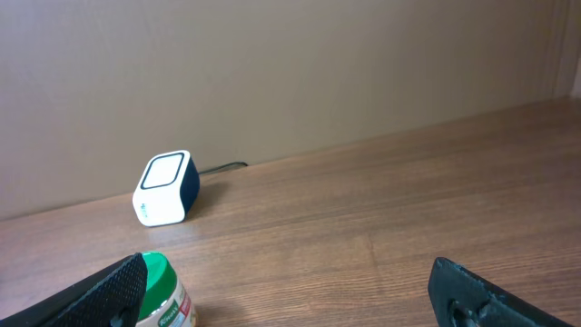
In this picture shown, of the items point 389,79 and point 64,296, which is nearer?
point 64,296

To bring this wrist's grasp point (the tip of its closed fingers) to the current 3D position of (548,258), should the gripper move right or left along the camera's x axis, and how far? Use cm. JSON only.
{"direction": "right", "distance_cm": 25.3}

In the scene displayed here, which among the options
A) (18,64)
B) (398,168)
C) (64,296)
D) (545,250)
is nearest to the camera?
(64,296)

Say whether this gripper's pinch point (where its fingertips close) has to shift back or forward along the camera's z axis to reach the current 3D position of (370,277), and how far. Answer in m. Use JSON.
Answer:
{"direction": "forward", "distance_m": 0.219}

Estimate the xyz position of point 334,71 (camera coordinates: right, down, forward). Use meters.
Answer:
(0.090, -0.176, 0.569)

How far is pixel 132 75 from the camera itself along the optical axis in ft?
1.868

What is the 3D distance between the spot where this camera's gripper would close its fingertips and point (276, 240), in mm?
321

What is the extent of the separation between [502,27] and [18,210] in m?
1.123

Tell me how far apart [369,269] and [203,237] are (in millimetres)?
254

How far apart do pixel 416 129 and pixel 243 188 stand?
38.1 cm

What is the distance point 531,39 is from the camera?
54.8 cm

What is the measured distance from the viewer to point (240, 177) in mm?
614

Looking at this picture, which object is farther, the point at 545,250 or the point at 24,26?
the point at 24,26

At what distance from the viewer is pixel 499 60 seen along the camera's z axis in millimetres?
564

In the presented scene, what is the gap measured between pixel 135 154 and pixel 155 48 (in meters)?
0.236

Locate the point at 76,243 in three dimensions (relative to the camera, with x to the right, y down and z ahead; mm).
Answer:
(-382, 147, 527)

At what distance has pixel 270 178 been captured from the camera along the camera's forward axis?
0.576 meters

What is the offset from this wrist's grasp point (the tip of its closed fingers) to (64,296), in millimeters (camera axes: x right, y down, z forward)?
(-49, -5, -30)

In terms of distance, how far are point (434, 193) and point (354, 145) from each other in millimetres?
230

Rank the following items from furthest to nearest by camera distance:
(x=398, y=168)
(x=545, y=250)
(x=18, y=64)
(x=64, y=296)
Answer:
(x=18, y=64)
(x=398, y=168)
(x=545, y=250)
(x=64, y=296)

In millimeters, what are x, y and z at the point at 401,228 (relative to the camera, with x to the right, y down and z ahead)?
(143, 83, 369)

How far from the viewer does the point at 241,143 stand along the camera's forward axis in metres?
0.635

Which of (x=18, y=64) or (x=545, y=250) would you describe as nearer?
(x=545, y=250)

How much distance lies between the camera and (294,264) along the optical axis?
35.6 cm

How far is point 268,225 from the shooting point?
17.32 inches

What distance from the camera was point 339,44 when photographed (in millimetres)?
547

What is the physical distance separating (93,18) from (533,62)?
828 millimetres
